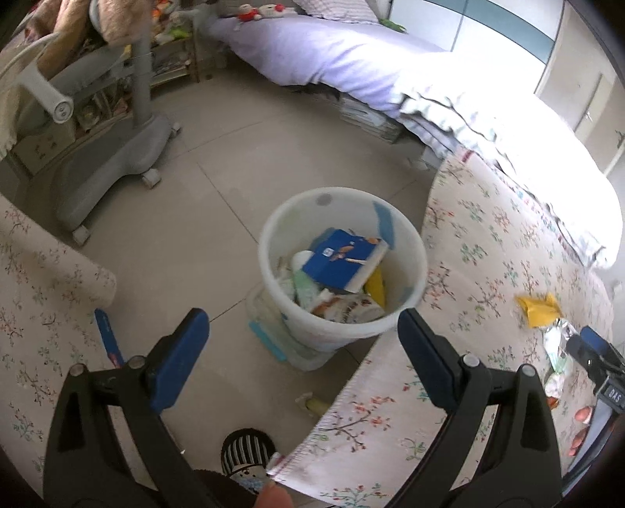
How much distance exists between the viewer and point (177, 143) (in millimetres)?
777

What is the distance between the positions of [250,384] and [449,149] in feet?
2.321

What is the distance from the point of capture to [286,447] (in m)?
0.356

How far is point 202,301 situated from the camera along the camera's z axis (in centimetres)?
50.2

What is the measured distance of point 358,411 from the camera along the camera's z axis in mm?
166

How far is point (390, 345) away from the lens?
202 millimetres

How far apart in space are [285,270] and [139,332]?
413mm

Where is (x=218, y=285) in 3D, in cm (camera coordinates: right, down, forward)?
(-19.5, 9.0, 52.6)

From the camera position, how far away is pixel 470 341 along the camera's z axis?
19.3 cm

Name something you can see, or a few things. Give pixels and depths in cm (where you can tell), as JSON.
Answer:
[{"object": "white plastic bin", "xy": [406, 305]}, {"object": "yellow wrapper", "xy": [538, 308]}, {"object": "blue snack box", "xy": [344, 262], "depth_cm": 28.7}, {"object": "striped slipper", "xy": [245, 449], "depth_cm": 32.1}]

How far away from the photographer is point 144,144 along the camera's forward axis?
62.7 cm

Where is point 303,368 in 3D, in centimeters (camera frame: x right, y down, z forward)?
(0.1, 19.6, 35.0)

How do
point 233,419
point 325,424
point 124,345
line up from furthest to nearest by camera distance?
1. point 124,345
2. point 233,419
3. point 325,424

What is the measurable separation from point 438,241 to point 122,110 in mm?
1520

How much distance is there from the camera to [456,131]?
1.296 feet

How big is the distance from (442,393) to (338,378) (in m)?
0.445

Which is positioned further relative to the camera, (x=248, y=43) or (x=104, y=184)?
(x=248, y=43)

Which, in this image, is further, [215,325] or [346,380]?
[215,325]
